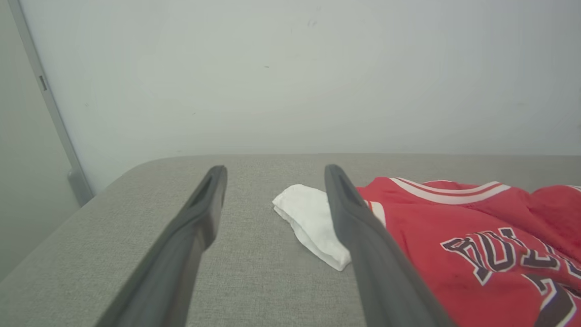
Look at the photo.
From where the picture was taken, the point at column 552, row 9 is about 21 inches away.
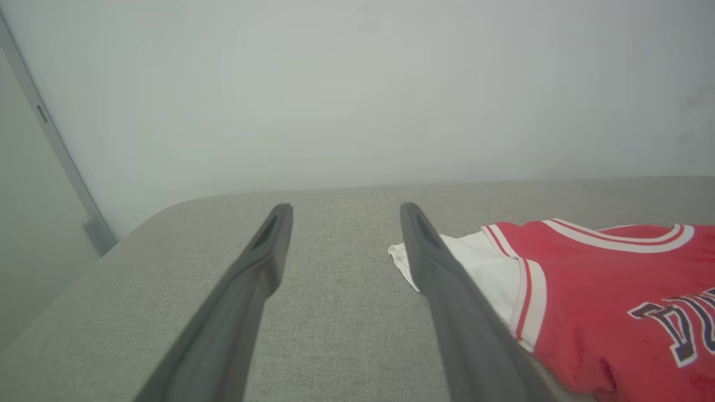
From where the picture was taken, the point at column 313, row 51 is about 20 inches away.
